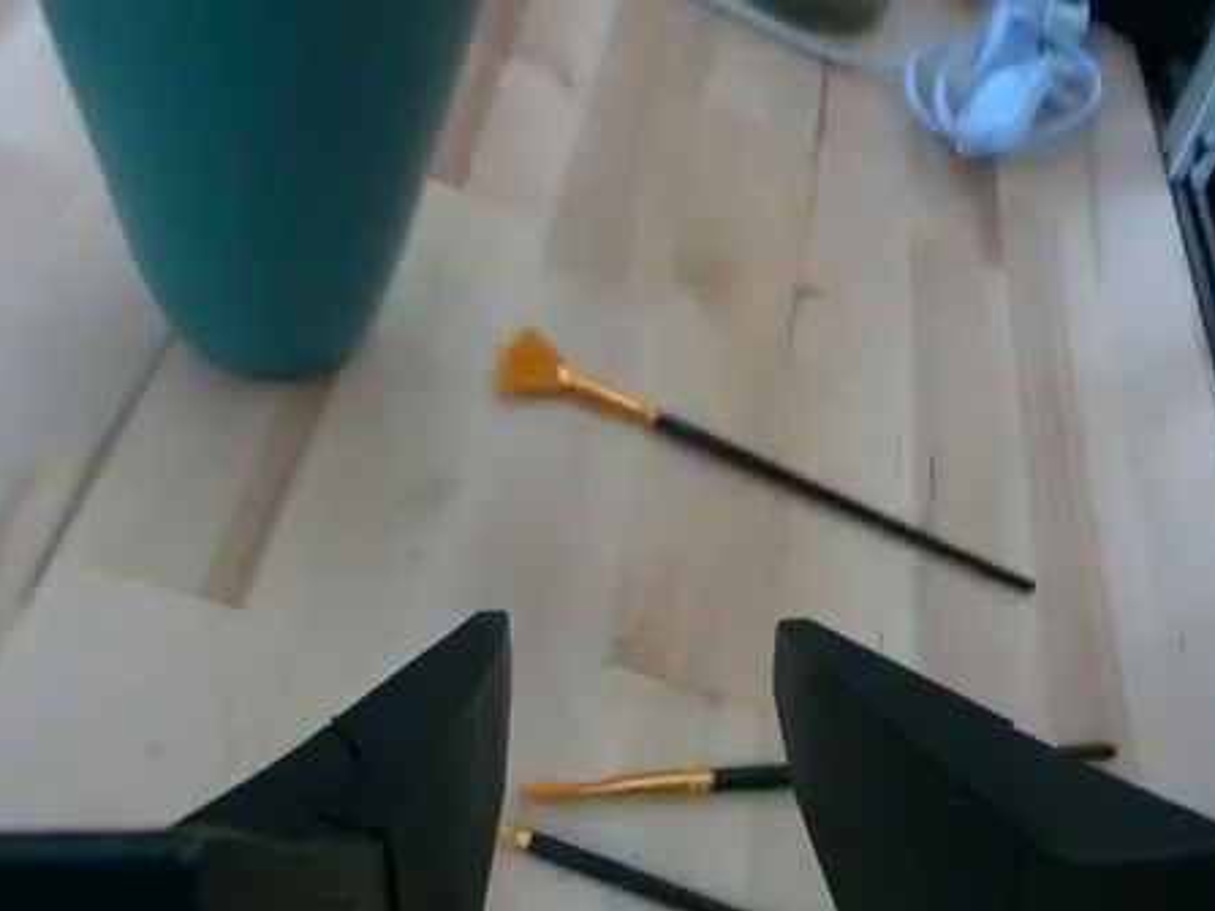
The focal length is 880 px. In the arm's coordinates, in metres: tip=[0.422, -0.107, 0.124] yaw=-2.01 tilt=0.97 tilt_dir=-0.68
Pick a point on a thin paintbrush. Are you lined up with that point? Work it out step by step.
Thin paintbrush: pixel (523, 838)
Going straight down, the gripper lands at: (457, 836)
Error right in the image ≈ 0.014 m
Error up in the image ≈ 0.000 m
Image right, in the arm's axes = (cos(yaw), sin(yaw)) = (cos(-2.01), sin(-2.01)) = (-0.425, -0.905)
Image up, in the arm's axes = (-sin(yaw), cos(yaw)) = (0.905, -0.425)
Move = error right × image right + error up × image up = 0.014 × (-0.425, -0.905) + 0.000 × (0.905, -0.425) = (-0.006, -0.013) m
Goal = tip + move = (0.422, -0.107) + (-0.006, -0.013) = (0.416, -0.120) m
Length of the move = √((-0.006)² + (-0.013)²) = 0.014 m
Lined up (within 0.02 m)? 0.014 < 0.02, so yes
